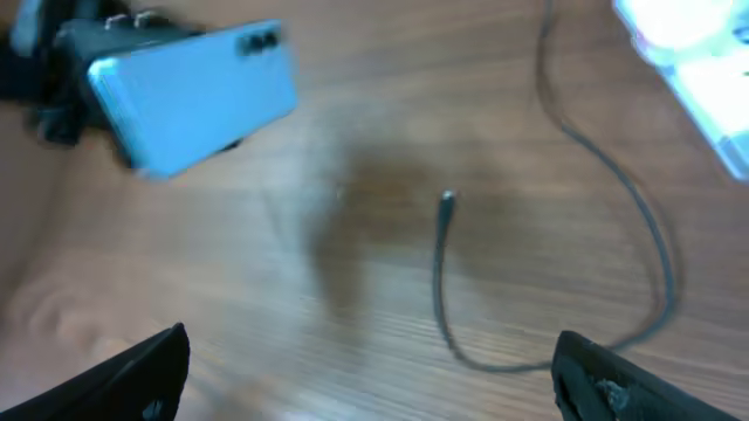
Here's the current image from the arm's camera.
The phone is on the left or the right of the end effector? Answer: left
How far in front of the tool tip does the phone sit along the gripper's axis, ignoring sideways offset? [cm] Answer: 16.9 centimeters
